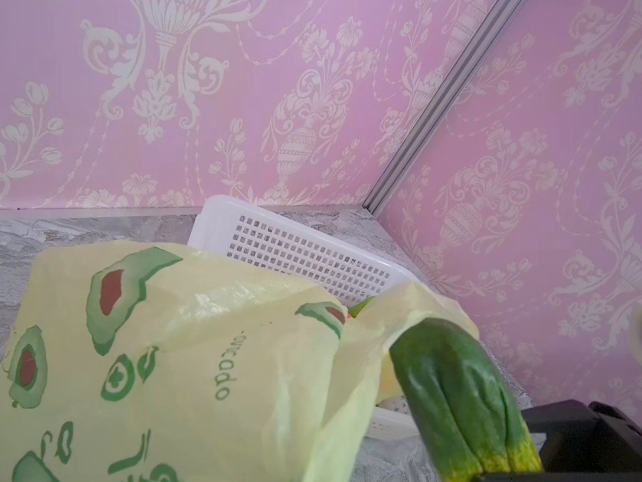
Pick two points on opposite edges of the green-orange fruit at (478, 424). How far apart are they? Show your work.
True size ~ 4.9 cm
Opposite edges: (427, 449), (517, 407)
Size in pixels = sqrt((517 - 427)**2 + (449 - 407)**2) = 99 px
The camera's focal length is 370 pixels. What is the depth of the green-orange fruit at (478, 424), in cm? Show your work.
Distance = focal length * true size / size in pixels = 370 * 4.9 / 99 = 18.3 cm
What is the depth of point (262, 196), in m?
0.727
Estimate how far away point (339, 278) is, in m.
0.562
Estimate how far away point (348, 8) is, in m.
0.535
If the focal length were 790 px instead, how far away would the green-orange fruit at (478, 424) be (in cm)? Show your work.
Distance = focal length * true size / size in pixels = 790 * 4.9 / 99 = 39.1 cm
